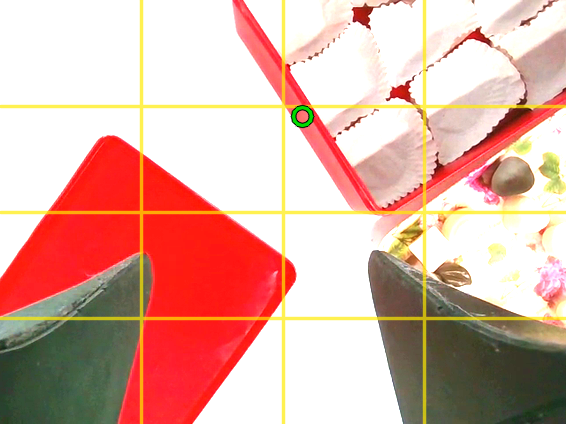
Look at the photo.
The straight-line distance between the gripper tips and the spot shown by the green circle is 16.7 centimetres.
